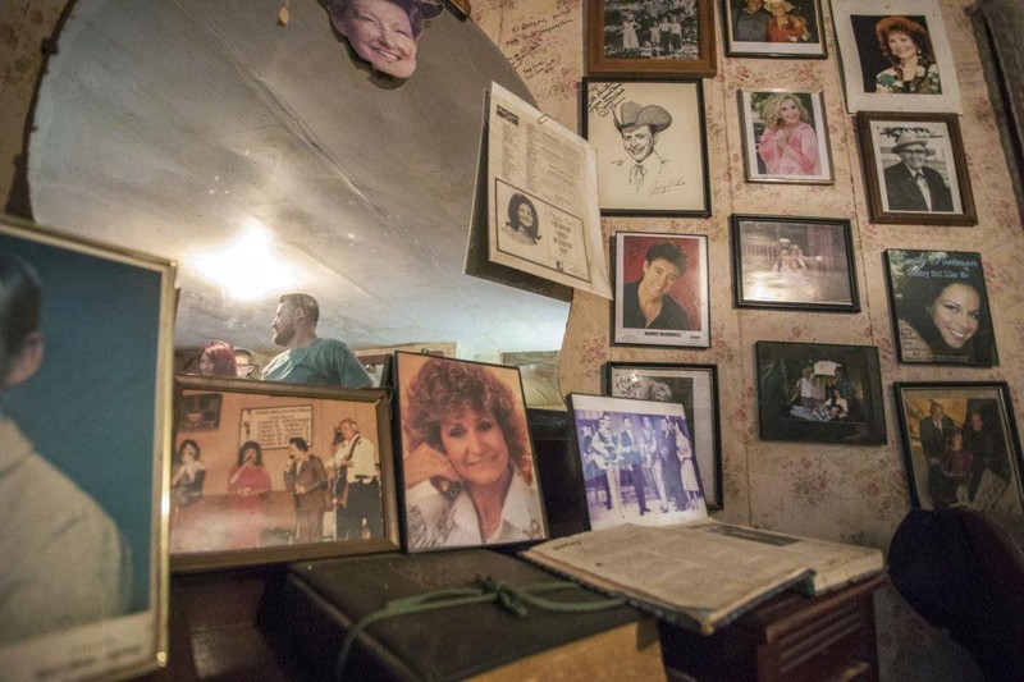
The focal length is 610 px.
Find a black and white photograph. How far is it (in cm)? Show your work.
Location: (693, 404)
Opposite edges: (643, 362), (723, 504)
Apparent span = sqrt((723 - 643)^2 + (504 - 362)^2) = 163 px
Physical span: about 29.6 cm
Depth = focal length * physical span / apparent span = 610 * 29.6 / 163 = 110.8 cm
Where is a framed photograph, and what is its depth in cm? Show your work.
Location: (280, 474)
Opposite edges: (170, 484), (393, 463)
Apparent span = sqrt((393 - 170)^2 + (484 - 463)^2) = 224 px
Physical span: about 23.5 cm
Depth = focal length * physical span / apparent span = 610 * 23.5 / 224 = 64.0 cm
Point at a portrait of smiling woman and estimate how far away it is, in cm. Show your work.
Location: (466, 456)
Opposite edges: (443, 358), (487, 543)
Apparent span = sqrt((487 - 443)^2 + (543 - 358)^2) = 190 px
Physical span: about 23.3 cm
Depth = focal length * physical span / apparent span = 610 * 23.3 / 190 = 74.8 cm
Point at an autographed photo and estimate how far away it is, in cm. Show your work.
Location: (648, 146)
Opposite edges: (621, 81), (676, 214)
Apparent span = sqrt((676 - 621)^2 + (214 - 81)^2) = 144 px
Physical span: about 29.3 cm
Depth = focal length * physical span / apparent span = 610 * 29.3 / 144 = 124.1 cm
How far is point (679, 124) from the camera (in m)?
1.25
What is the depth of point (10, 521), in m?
0.44
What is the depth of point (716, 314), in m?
1.15
